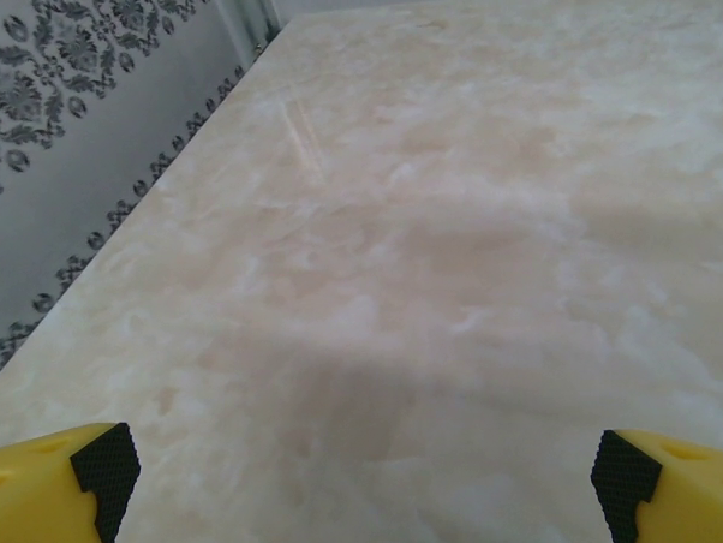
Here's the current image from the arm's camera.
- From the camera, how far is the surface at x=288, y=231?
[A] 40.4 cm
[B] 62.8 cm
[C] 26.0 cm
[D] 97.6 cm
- C
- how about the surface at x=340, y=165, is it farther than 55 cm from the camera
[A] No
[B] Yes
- A
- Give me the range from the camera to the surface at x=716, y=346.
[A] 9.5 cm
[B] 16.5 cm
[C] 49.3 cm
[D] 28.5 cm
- B
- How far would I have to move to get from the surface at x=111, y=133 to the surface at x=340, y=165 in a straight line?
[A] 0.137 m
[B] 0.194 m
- B
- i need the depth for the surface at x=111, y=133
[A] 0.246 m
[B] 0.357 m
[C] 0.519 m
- B
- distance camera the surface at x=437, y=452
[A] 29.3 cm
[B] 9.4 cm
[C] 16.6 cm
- C
